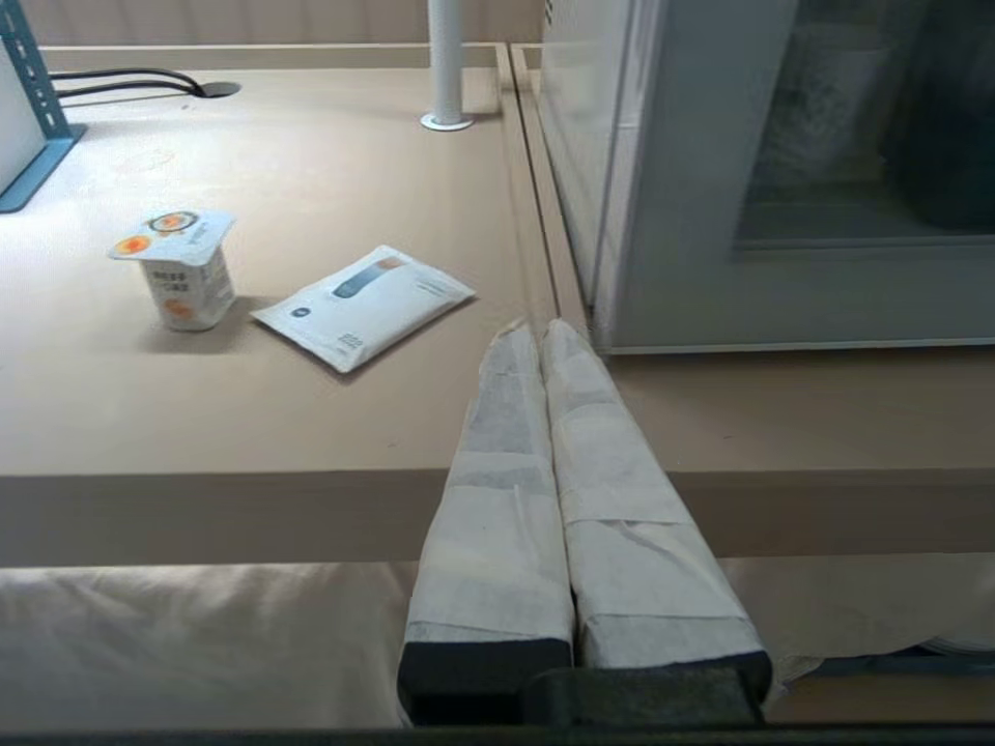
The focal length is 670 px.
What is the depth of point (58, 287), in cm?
49.3
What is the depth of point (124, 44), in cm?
85.6
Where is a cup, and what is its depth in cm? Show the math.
Position in the image: (176, 267)
Endpoints: (170, 213), (174, 330)
Span in the image = √((174 − 170)² + (330 − 213)²) = 117 px
Actual span ≈ 7.7 cm
Depth = focal length × actual span ÷ span in the image = 670 × 7.7 ÷ 117 = 44.1 cm
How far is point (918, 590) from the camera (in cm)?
66.4
